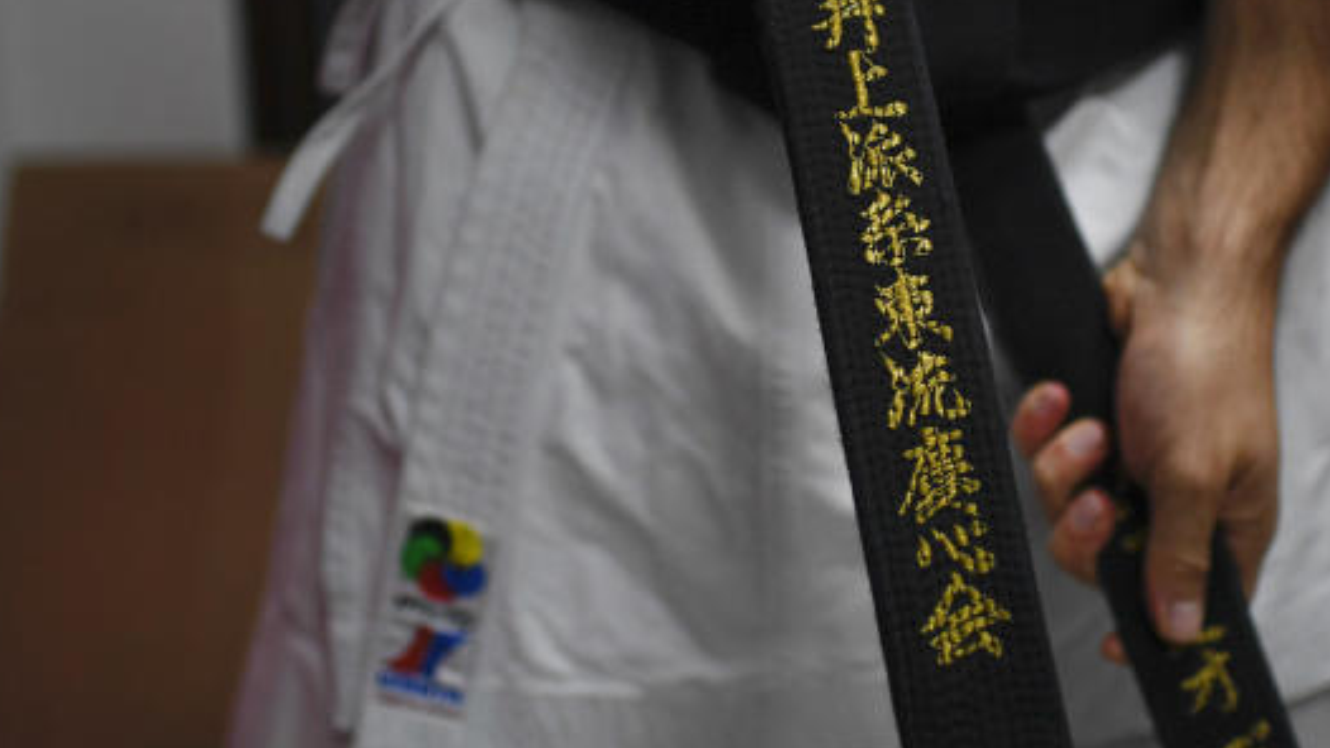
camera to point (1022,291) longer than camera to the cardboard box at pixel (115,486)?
No.

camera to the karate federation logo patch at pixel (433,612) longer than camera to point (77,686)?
No.

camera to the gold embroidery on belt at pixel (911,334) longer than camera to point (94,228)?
No.

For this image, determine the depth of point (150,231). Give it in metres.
1.584

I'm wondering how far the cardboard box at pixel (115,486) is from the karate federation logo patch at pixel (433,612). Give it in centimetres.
83.8

